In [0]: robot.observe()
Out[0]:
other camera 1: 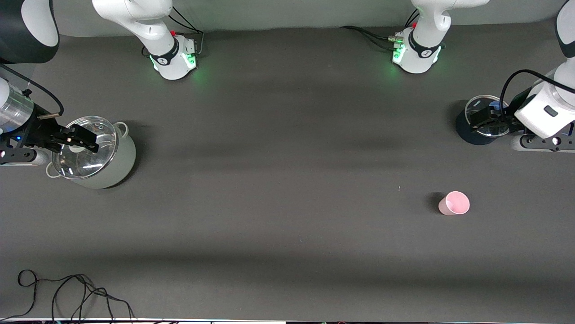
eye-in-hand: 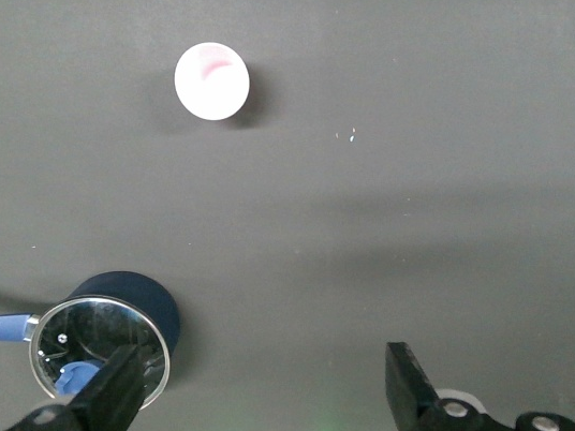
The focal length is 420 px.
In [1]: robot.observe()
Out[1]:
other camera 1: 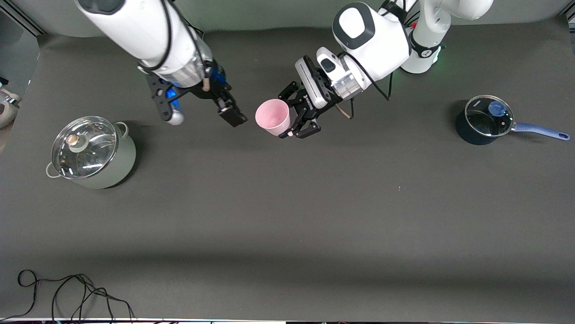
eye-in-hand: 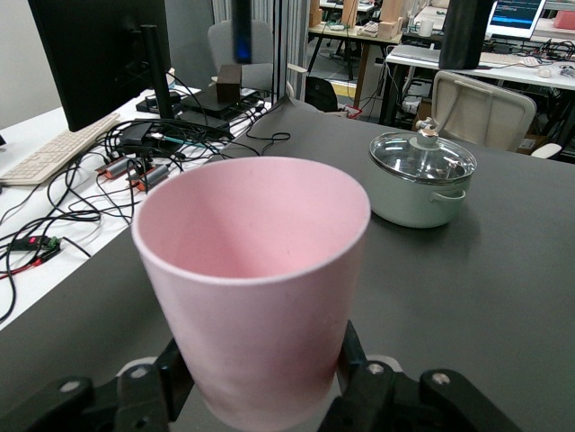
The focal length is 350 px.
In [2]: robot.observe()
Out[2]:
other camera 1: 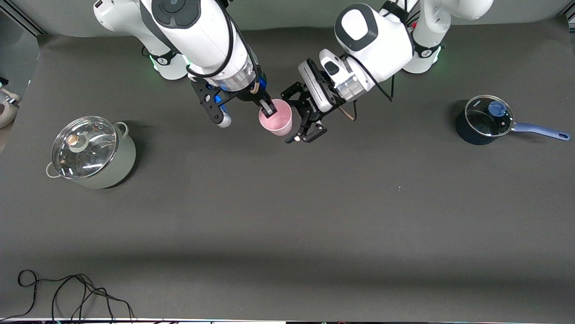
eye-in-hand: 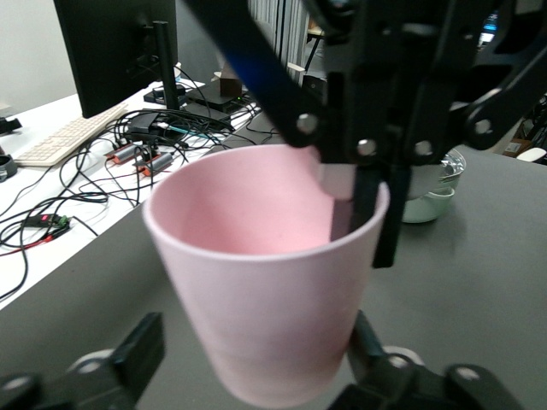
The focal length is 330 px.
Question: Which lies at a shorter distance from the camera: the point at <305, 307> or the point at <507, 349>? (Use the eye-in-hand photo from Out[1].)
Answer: The point at <305, 307>

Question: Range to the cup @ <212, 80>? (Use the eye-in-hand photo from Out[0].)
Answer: Around 47.1 cm

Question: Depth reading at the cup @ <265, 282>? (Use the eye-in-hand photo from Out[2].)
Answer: Around 9.1 cm

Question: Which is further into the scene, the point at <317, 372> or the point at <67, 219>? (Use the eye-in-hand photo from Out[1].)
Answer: The point at <67, 219>

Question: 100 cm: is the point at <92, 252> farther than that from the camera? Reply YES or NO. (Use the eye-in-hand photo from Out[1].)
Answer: NO

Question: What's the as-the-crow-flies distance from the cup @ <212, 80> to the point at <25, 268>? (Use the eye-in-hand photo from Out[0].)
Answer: Around 36.9 cm

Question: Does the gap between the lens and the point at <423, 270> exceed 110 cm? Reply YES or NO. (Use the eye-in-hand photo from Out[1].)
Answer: NO

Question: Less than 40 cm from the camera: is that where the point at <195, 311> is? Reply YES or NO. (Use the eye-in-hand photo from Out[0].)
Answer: NO

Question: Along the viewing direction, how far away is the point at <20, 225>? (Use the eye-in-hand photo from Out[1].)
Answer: Around 76.1 cm

